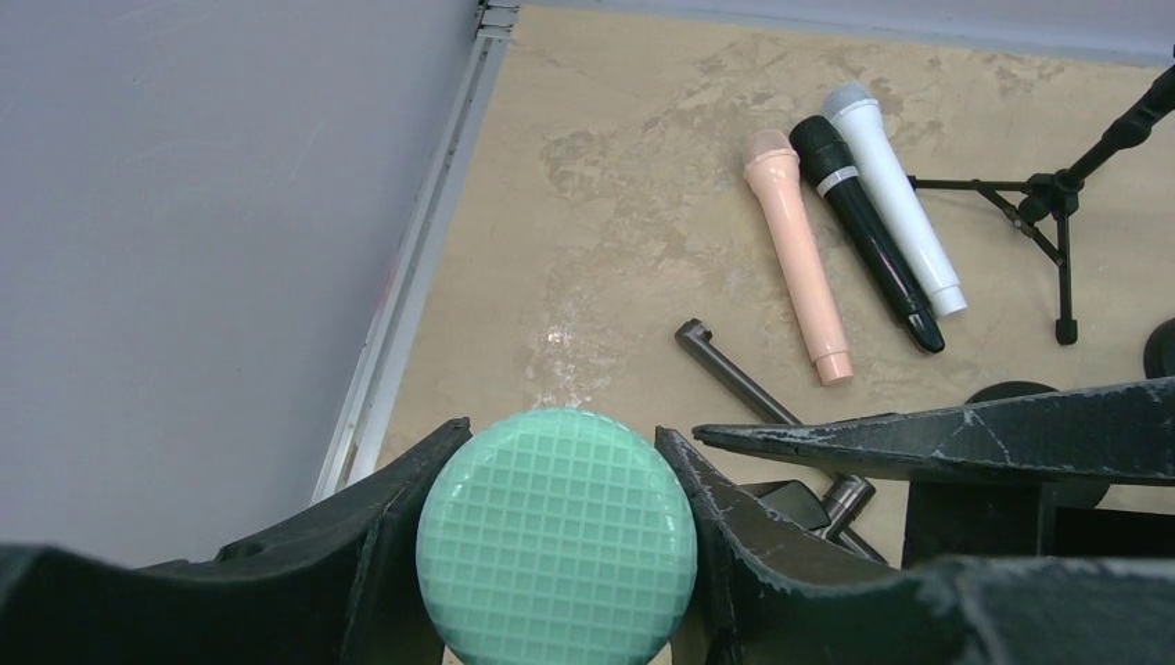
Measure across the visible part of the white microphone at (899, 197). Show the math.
True size ≈ 22.9 cm
Edge pixels: (839, 88), (962, 310)
Size in the image = √((962 − 839)² + (310 − 88)²) = 254 px
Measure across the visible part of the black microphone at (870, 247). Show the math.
True size ≈ 22.8 cm
Edge pixels: (803, 120), (924, 350)
Size in the image = √((924 − 803)² + (350 − 120)²) = 260 px
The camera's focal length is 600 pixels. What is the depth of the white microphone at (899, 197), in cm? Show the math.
Distance = focal length × true size / size in the image = 600 × 22.9 / 254 = 54.1 cm
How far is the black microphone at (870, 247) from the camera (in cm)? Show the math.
Distance = focal length × true size / size in the image = 600 × 22.8 / 260 = 52.6 cm
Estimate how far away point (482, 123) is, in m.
0.61
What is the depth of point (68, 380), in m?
0.30
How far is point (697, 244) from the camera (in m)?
0.54
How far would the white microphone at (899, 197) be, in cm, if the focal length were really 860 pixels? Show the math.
Distance = focal length × true size / size in the image = 860 × 22.9 / 254 = 77.5 cm
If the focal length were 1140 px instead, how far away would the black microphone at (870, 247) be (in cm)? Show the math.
Distance = focal length × true size / size in the image = 1140 × 22.8 / 260 = 100.0 cm
